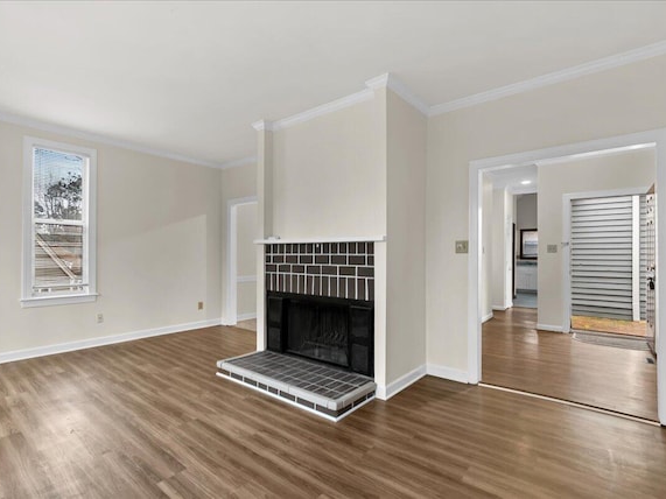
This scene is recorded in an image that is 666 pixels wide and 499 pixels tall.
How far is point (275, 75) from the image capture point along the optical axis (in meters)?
2.99

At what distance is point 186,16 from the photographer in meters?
2.22

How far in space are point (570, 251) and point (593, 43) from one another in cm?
374

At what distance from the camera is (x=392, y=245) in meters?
3.11

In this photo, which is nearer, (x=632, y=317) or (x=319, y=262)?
(x=319, y=262)

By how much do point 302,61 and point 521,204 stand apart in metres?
9.64

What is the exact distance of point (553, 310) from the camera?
18.3 feet

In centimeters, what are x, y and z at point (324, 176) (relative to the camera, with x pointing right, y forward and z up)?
(-9, 358, 74)

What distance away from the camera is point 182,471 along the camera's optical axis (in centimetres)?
195

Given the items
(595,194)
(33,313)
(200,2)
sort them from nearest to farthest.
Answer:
(200,2), (33,313), (595,194)

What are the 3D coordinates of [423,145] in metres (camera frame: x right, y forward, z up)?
(0.91, 3.63, 1.06)

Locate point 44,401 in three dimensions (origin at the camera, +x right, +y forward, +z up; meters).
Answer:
(-2.36, 2.79, -1.24)

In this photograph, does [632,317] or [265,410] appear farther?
[632,317]

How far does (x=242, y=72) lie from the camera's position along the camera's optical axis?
2948 millimetres

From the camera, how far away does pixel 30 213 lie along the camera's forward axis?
12.8 ft

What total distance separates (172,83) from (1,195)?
7.97 feet

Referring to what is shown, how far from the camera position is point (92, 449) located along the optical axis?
83.9 inches

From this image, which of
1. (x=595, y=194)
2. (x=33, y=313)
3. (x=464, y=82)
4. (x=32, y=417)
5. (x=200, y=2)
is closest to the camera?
(x=200, y=2)

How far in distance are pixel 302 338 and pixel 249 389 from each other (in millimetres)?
805

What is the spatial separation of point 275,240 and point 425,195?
162 centimetres

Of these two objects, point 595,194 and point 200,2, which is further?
point 595,194

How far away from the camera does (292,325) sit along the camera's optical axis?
12.5 feet

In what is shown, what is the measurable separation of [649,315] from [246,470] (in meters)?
5.45
